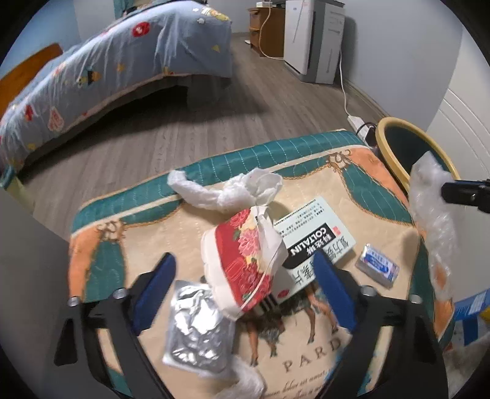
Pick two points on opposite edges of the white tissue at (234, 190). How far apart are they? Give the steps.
Physical size ≈ 11.2 cm
Endpoints: (176, 192), (279, 189)
Size in the image = sqrt((279 - 176)^2 + (192 - 189)^2) = 103 px
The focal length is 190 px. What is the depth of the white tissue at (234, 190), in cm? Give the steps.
Distance from the camera = focal length * physical size / size in the image = 190 * 11.2 / 103 = 20.7 cm
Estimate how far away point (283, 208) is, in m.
0.213
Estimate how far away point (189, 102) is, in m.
0.731
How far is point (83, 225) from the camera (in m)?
0.193
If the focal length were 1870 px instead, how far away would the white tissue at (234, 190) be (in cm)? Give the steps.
Distance from the camera = focal length * physical size / size in the image = 1870 * 11.2 / 103 = 203.3 cm
